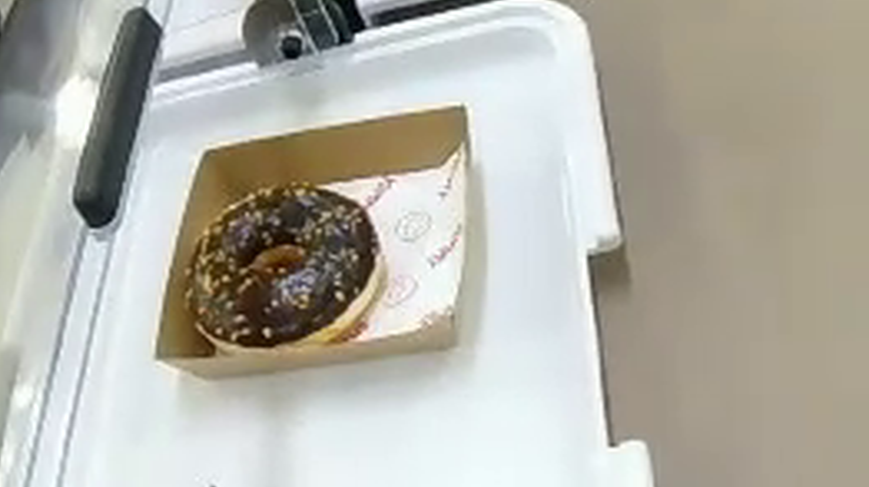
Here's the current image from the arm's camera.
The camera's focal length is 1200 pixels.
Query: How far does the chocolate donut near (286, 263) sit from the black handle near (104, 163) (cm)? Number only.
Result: 19.6
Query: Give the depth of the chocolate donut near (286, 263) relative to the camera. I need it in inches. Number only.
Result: 21.5
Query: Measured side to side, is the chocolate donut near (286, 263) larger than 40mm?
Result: Yes.
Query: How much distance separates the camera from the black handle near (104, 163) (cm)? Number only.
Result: 35.7
